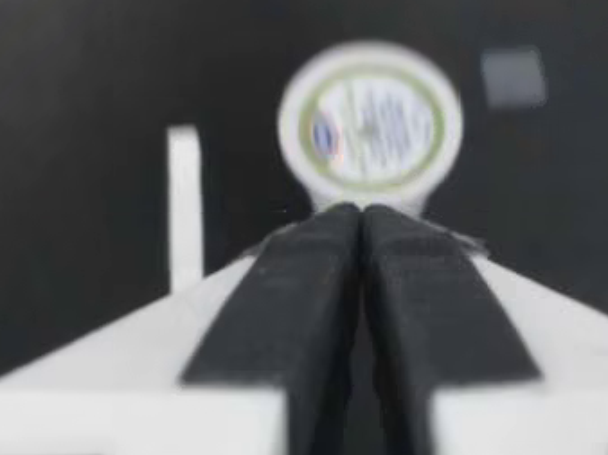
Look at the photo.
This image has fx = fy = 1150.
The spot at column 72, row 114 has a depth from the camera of 37.5 centimeters.
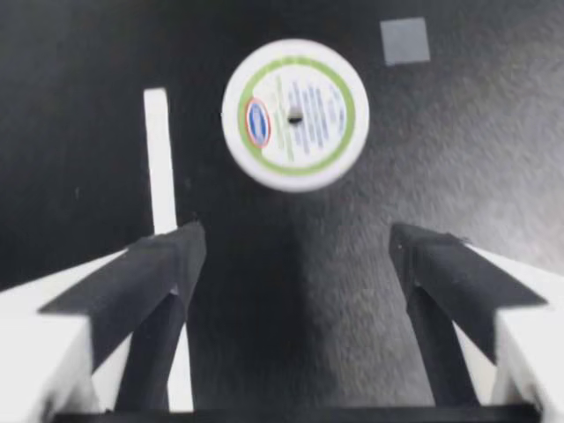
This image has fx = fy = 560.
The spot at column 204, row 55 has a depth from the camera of 24.0 centimeters.
